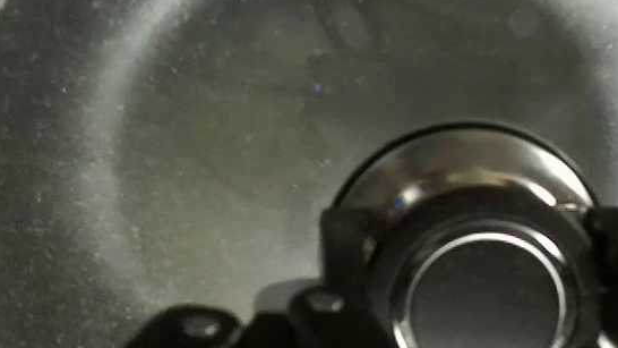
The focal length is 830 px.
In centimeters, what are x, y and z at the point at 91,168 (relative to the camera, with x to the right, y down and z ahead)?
(-5.9, -0.1, 22.7)

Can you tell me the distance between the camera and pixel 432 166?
0.588 ft

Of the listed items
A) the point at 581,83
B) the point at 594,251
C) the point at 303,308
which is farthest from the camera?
the point at 581,83

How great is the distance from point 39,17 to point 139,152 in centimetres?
4.3

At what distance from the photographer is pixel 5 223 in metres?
0.225

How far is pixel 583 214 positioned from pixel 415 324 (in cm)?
4.2

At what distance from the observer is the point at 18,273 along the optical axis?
0.228 metres

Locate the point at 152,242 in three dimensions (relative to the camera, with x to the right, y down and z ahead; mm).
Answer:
(-44, 19, 234)

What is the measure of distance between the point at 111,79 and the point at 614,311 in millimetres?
138

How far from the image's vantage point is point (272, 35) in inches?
8.58

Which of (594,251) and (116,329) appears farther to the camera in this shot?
(116,329)

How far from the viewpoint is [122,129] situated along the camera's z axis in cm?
22.5

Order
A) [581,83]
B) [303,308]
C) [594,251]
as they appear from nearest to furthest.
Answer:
[303,308]
[594,251]
[581,83]

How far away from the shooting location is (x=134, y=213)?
9.12 inches

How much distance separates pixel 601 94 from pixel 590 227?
6.5 cm

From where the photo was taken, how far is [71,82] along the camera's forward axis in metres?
0.218

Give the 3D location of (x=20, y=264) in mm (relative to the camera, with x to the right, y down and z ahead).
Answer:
(-79, 25, 228)

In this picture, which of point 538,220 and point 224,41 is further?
point 224,41

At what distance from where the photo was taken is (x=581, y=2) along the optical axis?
0.211 m

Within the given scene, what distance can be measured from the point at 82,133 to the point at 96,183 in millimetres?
14

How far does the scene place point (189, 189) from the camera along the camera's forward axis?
230 millimetres

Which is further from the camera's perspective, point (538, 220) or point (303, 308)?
point (538, 220)
